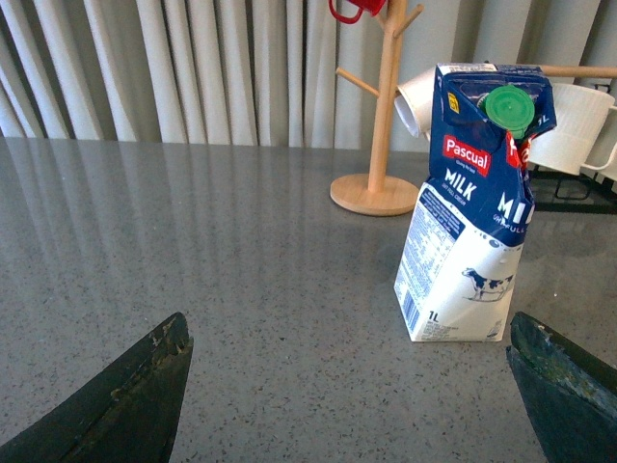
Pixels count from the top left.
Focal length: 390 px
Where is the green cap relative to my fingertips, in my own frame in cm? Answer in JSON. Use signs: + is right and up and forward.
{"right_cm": 10.9, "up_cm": 2.4, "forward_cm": 15.5}
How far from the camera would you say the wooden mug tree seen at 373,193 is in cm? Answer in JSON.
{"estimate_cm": 53.3}
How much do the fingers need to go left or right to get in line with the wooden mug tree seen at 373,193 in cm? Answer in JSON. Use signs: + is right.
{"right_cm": 8.2}
